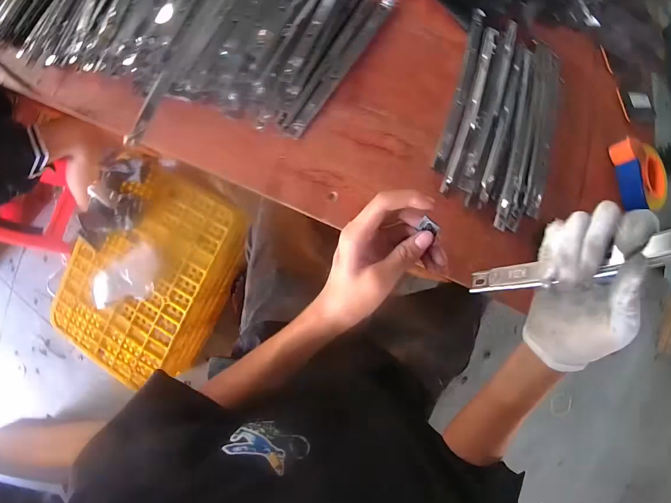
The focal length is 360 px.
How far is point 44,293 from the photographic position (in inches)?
43.61

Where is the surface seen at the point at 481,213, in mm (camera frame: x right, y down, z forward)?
(207, -47, 476)

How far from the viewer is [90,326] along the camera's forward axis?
838 millimetres

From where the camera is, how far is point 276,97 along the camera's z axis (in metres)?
0.46

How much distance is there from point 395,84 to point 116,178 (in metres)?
0.72

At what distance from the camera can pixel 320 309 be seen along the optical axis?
33.4 centimetres

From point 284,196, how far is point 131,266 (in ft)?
1.77

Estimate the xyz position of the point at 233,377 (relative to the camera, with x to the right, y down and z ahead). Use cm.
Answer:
(-10.3, 13.8, 36.1)

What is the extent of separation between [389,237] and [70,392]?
1.55 m

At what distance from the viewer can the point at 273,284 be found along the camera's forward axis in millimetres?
624

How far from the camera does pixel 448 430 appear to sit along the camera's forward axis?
13.93 inches

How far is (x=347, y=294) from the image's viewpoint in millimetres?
310

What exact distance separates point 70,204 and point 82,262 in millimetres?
305

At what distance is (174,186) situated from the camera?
84.9 centimetres

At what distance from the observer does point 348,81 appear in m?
0.48

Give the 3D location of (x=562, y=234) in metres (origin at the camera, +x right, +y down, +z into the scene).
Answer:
(0.153, -0.006, 0.205)
